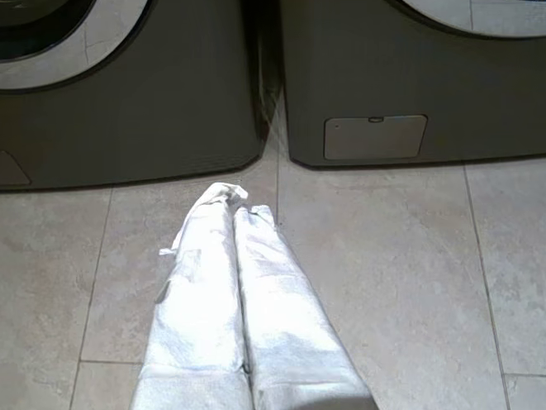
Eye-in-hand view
(1) Camera-to-tiled floor at column 0, row 340 range, in inches?
Solution: 36.2 inches
(2) I want to know how far the point at column 515, row 105 is from the camera. (in inches)
Solution: 36.7 inches
(3) Looking at this photo, what's the depth of the point at column 305, row 107, in inches?
Solution: 36.5 inches
(4) Find the real distance, not the image one, between the point at column 534, row 294 and the tiled floor at column 0, row 340. (in inches)
Solution: 36.2 inches
(5) For this image, is the point at column 69, row 364 less than 51 inches away from the camera? Answer yes or no.
Solution: yes
